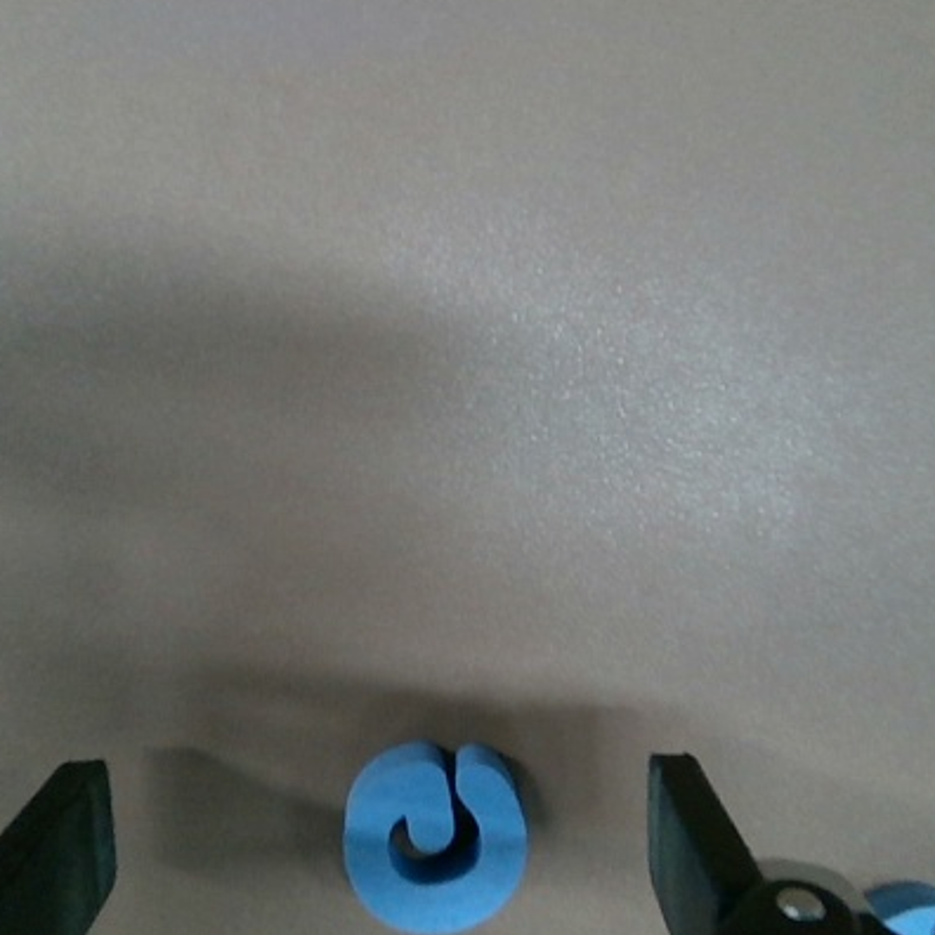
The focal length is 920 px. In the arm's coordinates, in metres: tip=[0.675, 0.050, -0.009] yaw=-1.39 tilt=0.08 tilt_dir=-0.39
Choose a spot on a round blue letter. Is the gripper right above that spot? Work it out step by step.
Round blue letter: at (433, 834)
Spot straight below the gripper: (381, 773)
Gap right in the image: about 0.009 m
Gap up in the image: about -0.007 m
Image right, in the arm's axes = (cos(yaw), sin(yaw)) = (cos(-1.39), sin(-1.39)) = (0.180, -0.984)
Image up, in the arm's axes = (-sin(yaw), cos(yaw)) = (0.984, 0.180)
Move = gap right * image right + gap up * image up = 0.009 * (0.180, -0.984) + (-0.007) * (0.984, 0.180) = (-0.005, -0.010) m
Goal = tip + move = (0.675, 0.050) + (-0.005, -0.010) = (0.670, 0.040) m
Distance to move = sqrt((-0.005)^2 + (-0.010)^2) = 0.011 m
Lined up (within 0.02 m)? 0.011 < 0.02, so yes
